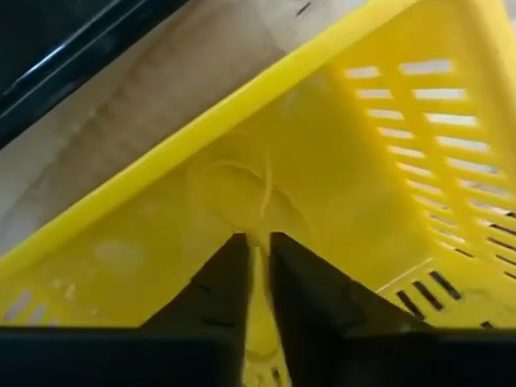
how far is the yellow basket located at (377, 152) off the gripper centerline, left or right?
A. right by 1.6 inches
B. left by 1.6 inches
A.
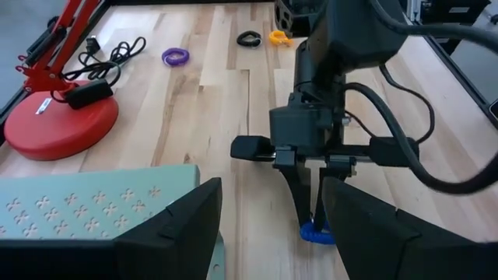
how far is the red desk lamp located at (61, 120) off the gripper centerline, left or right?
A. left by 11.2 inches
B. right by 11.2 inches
A.
